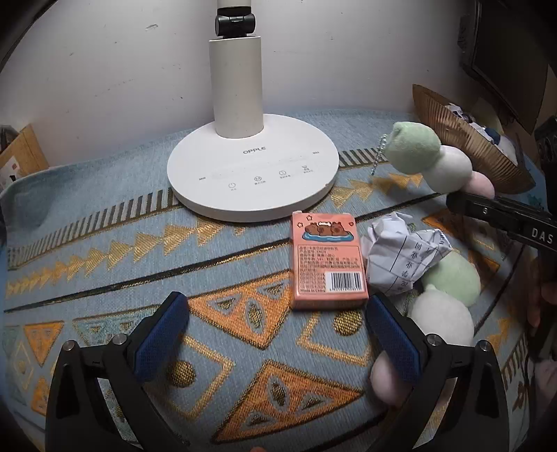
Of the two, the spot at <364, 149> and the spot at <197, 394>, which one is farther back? the spot at <364, 149>
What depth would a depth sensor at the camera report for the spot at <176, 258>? 13.2 cm
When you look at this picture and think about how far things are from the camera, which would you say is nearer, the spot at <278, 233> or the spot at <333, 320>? the spot at <333, 320>
